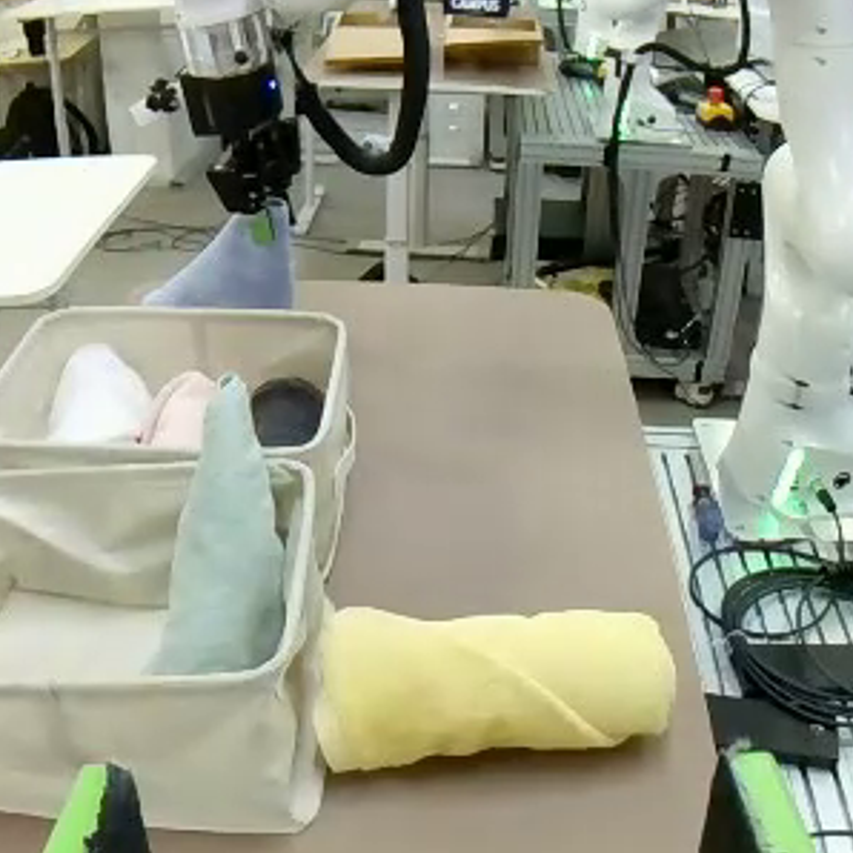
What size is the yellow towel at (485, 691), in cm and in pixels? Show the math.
Actual span ≈ 22.1 cm
Opposite edges: (327, 691), (674, 691)
Span in pixels = 674 − 327 = 347 px
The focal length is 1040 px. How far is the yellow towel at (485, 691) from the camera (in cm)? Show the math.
Distance from the camera = focal length × actual span ÷ span in pixels = 1040 × 22.1 ÷ 347 = 66.2 cm
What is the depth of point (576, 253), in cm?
323.2
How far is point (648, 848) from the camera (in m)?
0.615
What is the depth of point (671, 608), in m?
0.797
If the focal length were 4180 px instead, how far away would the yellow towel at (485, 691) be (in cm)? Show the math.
Distance from the camera = focal length × actual span ÷ span in pixels = 4180 × 22.1 ÷ 347 = 266.2 cm
